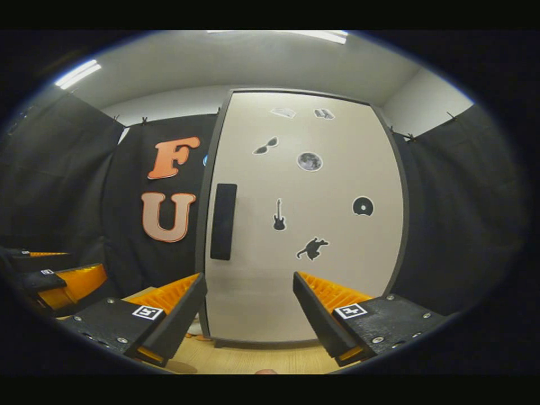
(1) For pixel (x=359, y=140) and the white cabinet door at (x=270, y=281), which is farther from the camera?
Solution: pixel (x=359, y=140)
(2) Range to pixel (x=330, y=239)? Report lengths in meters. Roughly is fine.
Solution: about 0.29 m
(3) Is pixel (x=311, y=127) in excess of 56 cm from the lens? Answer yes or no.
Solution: no
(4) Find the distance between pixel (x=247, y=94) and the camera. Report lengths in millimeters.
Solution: about 393 mm
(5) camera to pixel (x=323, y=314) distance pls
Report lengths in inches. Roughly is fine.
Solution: about 3 in
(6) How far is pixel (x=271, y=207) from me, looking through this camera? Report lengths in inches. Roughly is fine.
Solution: about 12 in
